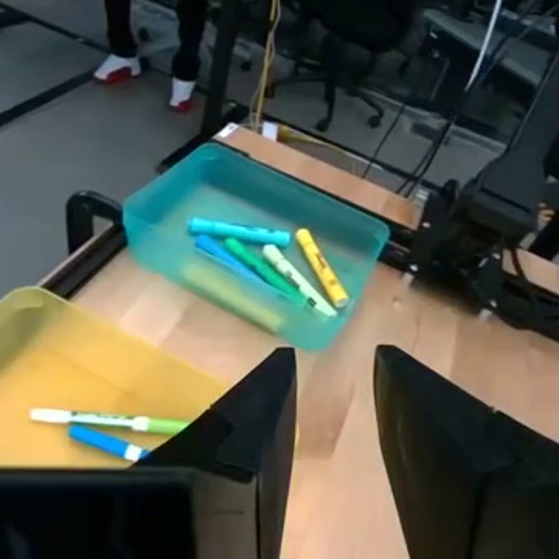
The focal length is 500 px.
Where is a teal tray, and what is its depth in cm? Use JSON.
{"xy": [219, 187], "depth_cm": 66.2}
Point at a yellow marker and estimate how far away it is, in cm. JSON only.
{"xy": [323, 270], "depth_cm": 59.3}
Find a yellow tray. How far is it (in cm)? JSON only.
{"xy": [36, 356], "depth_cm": 43.6}
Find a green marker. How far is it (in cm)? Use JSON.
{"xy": [143, 424], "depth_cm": 41.0}
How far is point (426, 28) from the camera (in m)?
1.114
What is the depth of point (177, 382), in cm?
41.5
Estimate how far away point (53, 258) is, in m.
1.516
